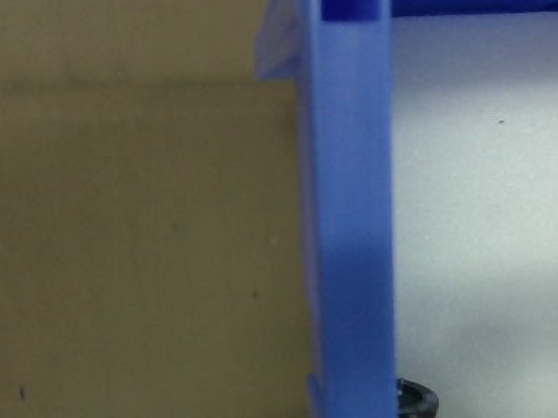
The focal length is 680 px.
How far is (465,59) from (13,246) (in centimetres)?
19.9

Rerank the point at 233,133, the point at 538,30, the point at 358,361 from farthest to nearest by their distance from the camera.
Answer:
1. the point at 233,133
2. the point at 538,30
3. the point at 358,361

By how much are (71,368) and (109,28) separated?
15.0cm

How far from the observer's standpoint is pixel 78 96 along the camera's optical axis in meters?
0.281

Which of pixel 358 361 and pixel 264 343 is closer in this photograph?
pixel 358 361

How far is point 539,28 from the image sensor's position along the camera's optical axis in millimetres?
252

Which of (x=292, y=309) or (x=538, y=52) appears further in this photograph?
(x=292, y=309)

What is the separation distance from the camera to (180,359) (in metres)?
0.313

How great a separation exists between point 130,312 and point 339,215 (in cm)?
21.9

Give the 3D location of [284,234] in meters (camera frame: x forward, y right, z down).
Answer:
(0.298, 0.003, 0.011)

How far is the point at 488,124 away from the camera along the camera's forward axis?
0.256 metres

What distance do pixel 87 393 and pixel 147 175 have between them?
0.108 metres

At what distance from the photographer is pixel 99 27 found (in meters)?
0.275

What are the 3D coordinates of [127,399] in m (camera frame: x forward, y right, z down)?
(0.318, -0.071, 0.089)

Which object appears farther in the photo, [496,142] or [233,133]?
[233,133]

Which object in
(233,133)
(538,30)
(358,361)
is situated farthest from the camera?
(233,133)

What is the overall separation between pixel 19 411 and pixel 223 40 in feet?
0.625

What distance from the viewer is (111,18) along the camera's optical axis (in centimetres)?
27.4

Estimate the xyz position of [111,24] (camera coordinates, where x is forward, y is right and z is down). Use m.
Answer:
(0.275, -0.065, -0.072)

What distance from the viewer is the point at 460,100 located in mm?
255

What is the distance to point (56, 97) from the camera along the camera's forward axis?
281mm

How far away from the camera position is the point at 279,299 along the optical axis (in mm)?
306

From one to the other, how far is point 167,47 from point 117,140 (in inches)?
1.68
